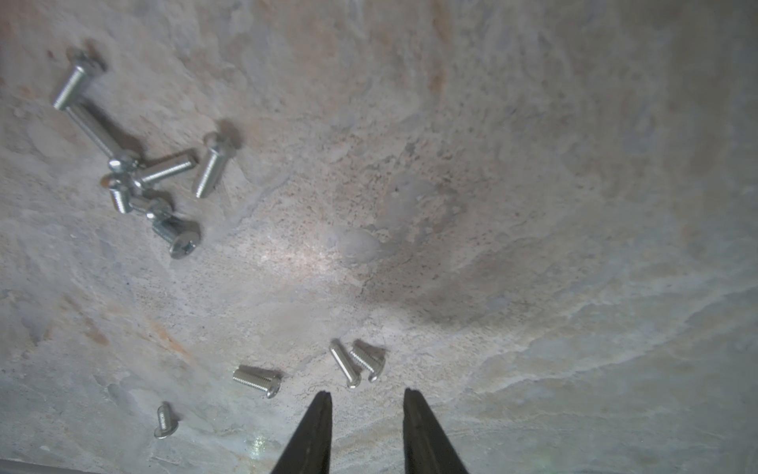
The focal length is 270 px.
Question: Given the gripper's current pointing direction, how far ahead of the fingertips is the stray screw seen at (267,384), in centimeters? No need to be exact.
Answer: 3 centimeters

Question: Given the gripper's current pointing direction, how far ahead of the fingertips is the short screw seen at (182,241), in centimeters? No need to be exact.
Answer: 3 centimeters

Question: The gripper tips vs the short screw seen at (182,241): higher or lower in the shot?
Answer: lower

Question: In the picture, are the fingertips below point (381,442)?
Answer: no

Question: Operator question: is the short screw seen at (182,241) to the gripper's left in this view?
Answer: yes

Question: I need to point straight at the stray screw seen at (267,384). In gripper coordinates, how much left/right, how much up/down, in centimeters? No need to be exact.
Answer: 5 centimeters to the left / 3 centimeters down

